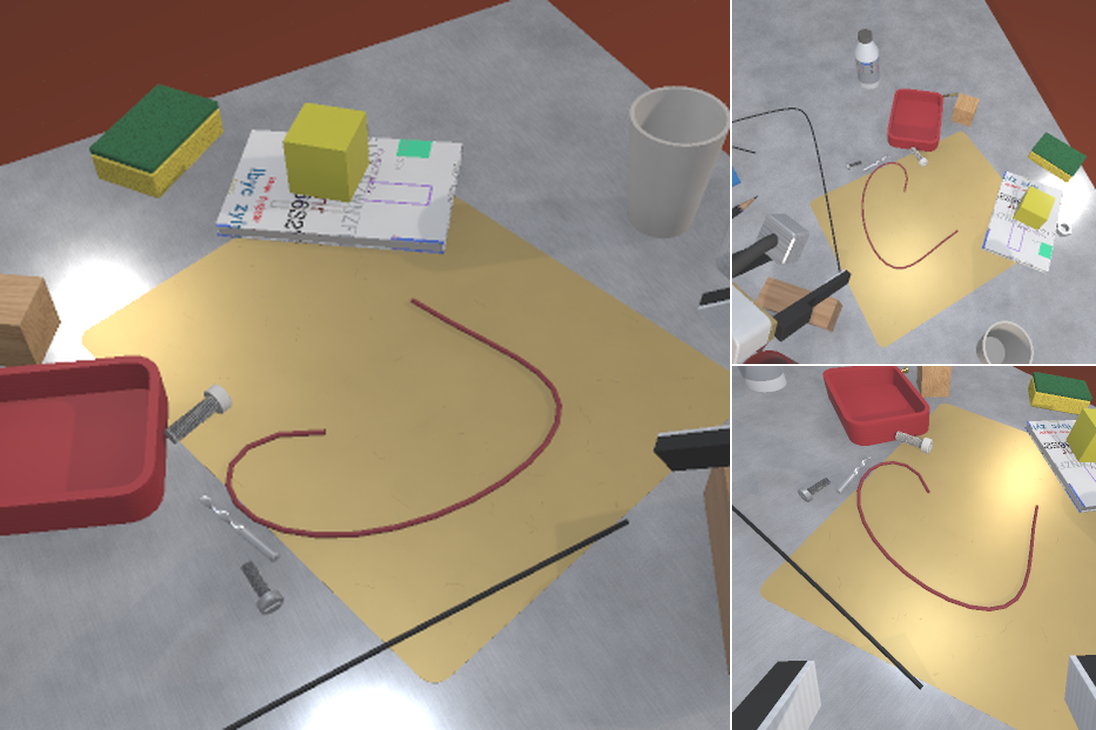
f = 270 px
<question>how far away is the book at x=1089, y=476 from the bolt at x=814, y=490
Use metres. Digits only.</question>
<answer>0.329</answer>
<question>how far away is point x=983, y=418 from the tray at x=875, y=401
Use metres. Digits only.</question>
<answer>0.164</answer>
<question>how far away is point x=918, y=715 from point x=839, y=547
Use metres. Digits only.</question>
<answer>0.156</answer>
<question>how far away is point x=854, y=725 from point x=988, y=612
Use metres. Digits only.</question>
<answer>0.126</answer>
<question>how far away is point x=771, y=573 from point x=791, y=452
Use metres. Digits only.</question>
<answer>0.161</answer>
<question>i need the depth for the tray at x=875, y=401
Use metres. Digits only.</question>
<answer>0.403</answer>
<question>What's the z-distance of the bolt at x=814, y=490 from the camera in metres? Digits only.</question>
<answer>0.299</answer>
